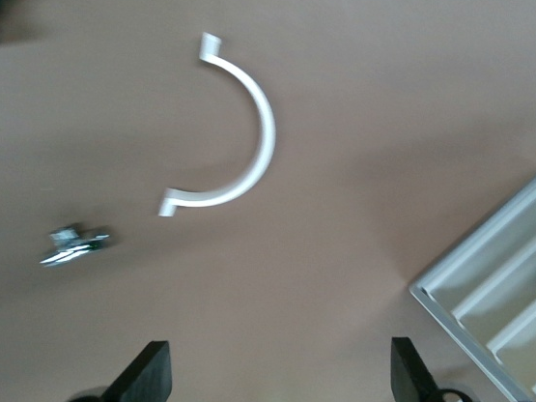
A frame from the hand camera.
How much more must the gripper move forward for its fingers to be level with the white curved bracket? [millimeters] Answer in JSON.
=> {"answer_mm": 252}
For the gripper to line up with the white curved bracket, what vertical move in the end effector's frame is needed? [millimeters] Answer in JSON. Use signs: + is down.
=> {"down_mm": -50}
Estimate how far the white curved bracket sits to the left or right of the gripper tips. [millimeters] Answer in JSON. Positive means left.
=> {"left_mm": 134}
